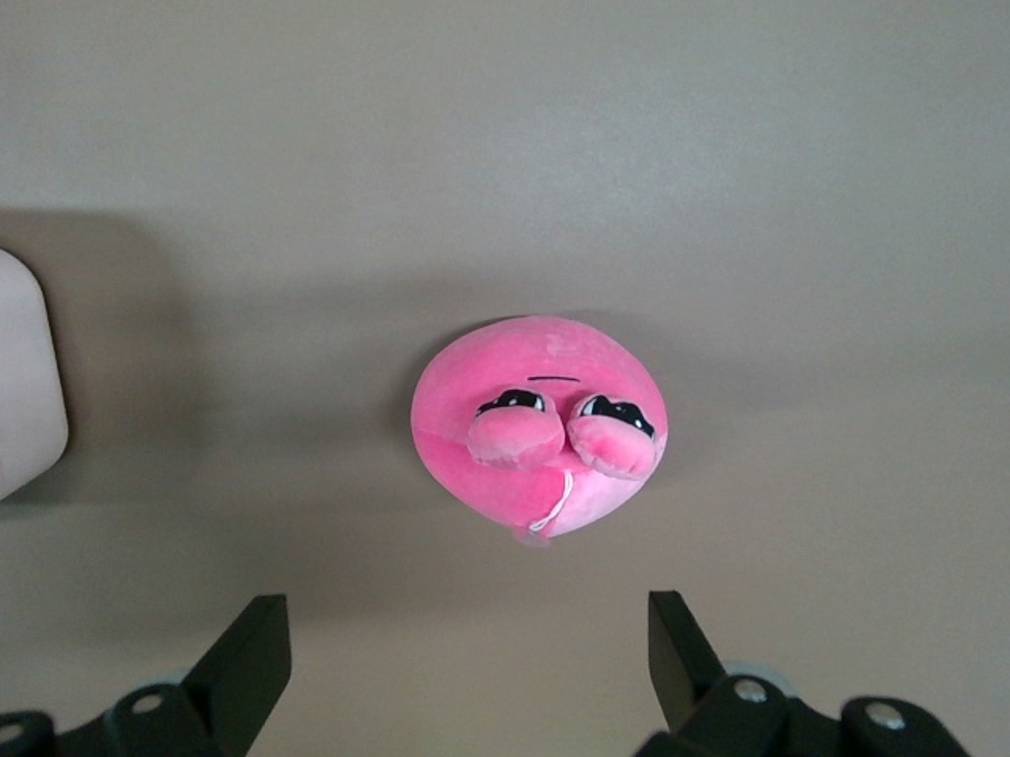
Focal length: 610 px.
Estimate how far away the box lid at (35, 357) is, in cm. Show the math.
Physical size ≈ 15.9 cm
Opposite edges: (35, 275), (35, 478)
Apparent size = 478 − 275 = 203 px
Depth = focal length × physical size / apparent size = 610 × 15.9 / 203 = 47.8 cm
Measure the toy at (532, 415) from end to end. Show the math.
Physical size ≈ 15.8 cm
Opposite edges: (458, 341), (621, 504)
Apparent size = √((621 − 458)² + (504 − 341)²) = 231 px
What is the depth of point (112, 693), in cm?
58.9
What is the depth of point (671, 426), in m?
0.52
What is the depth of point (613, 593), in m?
0.56
